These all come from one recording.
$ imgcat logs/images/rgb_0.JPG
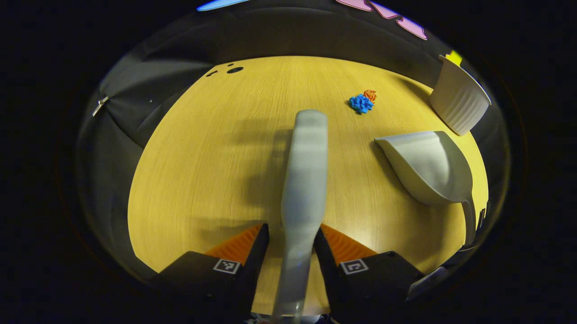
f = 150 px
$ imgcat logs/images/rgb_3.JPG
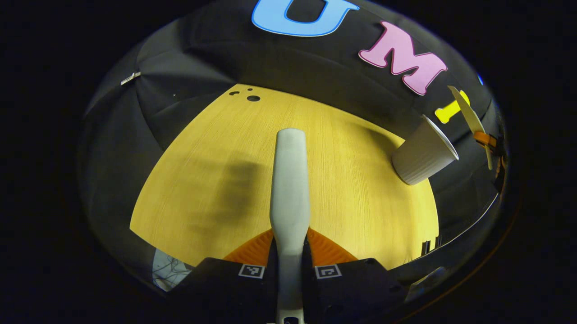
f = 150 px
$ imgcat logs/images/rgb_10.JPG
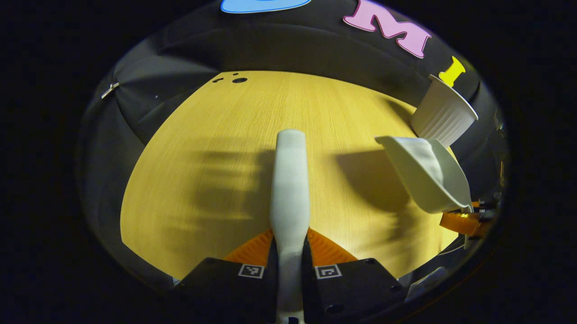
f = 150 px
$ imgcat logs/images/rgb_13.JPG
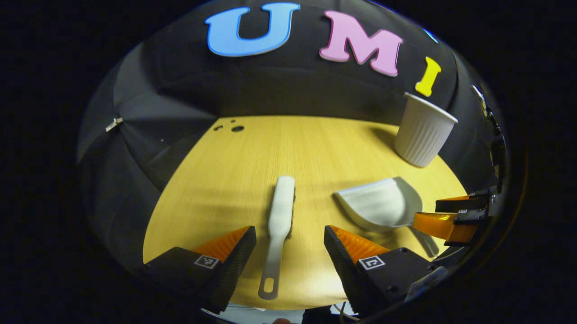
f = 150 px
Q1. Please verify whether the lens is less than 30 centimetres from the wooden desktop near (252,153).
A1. no

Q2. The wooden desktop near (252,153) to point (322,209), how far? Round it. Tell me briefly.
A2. It's about 28 centimetres.

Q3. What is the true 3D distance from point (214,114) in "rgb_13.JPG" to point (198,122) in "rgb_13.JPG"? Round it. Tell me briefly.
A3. Best guess: 11 centimetres.

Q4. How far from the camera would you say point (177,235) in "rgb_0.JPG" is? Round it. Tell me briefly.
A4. Around 13 centimetres.

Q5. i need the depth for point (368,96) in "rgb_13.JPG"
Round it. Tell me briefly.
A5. It's about 50 centimetres away.

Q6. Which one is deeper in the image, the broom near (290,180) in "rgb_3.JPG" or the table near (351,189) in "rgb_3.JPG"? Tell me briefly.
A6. The table is farther.

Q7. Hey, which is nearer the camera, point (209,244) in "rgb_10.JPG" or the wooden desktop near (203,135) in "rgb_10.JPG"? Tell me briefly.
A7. Going with point (209,244) in "rgb_10.JPG".

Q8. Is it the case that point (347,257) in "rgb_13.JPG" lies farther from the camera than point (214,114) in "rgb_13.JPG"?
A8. no

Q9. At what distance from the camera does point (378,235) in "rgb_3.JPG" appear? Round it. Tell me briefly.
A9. Depth: 28 centimetres.

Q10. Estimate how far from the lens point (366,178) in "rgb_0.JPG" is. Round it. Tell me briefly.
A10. The depth is 17 centimetres.

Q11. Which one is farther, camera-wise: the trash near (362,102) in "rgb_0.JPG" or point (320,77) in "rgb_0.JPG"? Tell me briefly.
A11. The farther one is point (320,77) in "rgb_0.JPG".

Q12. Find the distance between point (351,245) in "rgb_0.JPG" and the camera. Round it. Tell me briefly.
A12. That's 9 centimetres.

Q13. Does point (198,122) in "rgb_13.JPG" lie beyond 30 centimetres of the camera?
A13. yes

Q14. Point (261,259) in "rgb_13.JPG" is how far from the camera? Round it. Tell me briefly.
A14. Estimated at 20 centimetres.

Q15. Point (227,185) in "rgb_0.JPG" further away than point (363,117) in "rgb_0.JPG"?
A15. no

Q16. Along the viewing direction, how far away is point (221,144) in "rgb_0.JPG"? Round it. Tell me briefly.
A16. The depth is 20 centimetres.

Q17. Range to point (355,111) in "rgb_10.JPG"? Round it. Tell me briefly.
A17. 34 centimetres, roughly.

